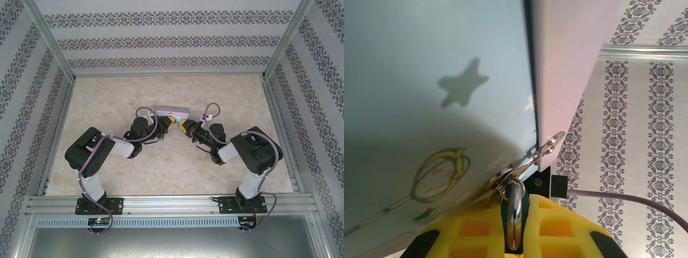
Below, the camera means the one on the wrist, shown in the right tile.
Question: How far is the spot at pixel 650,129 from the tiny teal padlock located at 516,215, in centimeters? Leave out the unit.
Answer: 72.0

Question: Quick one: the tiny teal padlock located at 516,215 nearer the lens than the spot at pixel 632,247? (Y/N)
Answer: Y

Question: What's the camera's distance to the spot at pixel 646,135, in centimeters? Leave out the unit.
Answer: 64.7

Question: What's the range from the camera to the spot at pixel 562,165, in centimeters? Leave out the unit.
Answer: 67.3

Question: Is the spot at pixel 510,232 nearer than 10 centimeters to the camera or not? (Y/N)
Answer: Y

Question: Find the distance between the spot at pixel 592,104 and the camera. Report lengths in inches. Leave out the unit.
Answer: 27.2

